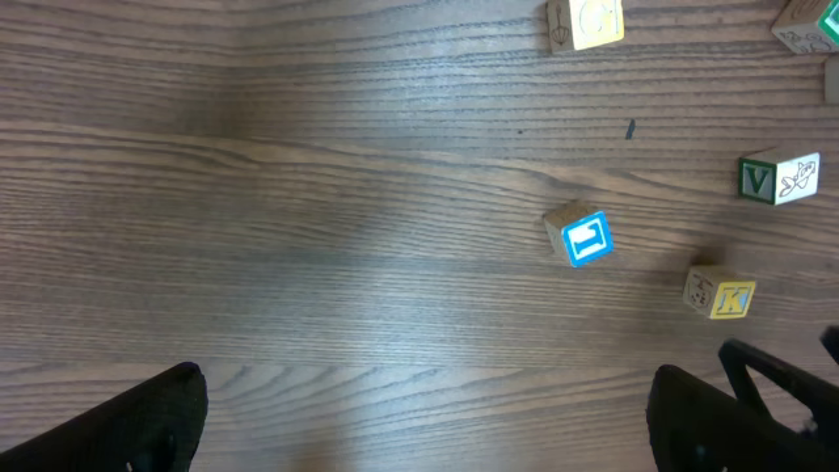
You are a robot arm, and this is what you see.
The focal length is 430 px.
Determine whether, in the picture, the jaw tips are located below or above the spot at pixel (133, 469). above
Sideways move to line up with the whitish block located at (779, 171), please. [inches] 9.3 inches to the right
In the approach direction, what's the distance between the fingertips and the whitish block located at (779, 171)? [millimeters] approx. 199 millimeters
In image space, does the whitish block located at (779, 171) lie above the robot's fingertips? yes
